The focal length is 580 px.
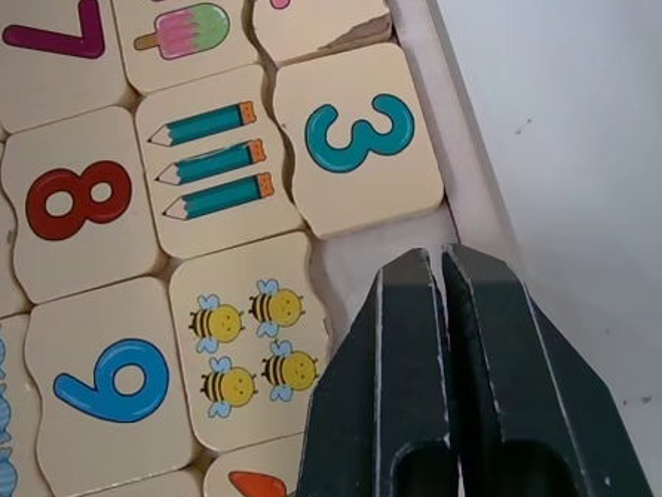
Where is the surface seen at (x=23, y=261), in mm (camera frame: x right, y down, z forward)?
(-59, 3, 117)

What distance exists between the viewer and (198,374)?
0.357 ft

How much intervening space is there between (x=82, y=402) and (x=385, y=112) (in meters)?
0.079

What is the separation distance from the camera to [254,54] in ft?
0.393

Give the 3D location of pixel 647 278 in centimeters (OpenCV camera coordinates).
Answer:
(6.0, 0.6, 10.5)

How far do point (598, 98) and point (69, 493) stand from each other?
12.5 centimetres

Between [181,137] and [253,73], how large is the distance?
0.019m

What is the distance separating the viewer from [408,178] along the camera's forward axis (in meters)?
0.112

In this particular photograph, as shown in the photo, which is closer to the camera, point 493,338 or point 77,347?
point 493,338

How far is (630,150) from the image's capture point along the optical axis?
110mm

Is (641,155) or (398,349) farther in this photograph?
(641,155)

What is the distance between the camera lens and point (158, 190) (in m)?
0.116

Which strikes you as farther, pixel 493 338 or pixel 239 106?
pixel 239 106

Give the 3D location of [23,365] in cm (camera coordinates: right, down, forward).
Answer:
(-5.7, 2.2, 11.3)

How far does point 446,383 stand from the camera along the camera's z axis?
6.4 centimetres

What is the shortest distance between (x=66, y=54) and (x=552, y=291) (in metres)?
0.110

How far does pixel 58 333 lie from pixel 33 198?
0.028 meters

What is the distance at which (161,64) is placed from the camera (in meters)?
0.121

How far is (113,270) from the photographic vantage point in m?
0.114

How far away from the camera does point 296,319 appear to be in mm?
109

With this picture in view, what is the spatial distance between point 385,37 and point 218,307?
0.064 meters
